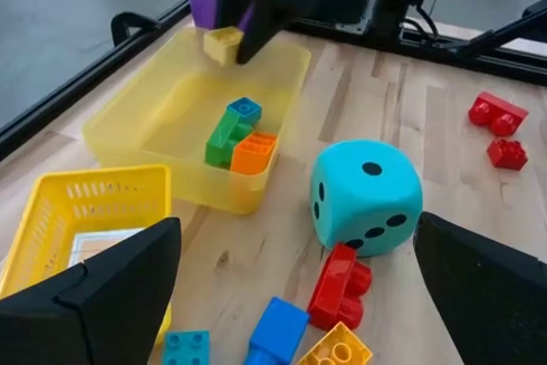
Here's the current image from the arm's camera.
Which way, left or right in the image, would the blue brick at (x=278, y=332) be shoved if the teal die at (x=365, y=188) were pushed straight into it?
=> left
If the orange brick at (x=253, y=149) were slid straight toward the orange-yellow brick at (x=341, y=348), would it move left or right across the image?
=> right
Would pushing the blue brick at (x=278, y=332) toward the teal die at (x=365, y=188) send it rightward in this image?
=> yes
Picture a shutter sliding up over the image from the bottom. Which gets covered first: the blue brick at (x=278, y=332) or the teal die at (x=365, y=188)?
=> the blue brick
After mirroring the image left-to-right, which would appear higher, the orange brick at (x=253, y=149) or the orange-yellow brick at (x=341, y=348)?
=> the orange brick
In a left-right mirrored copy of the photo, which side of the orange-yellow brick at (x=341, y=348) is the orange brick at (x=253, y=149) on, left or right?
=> right
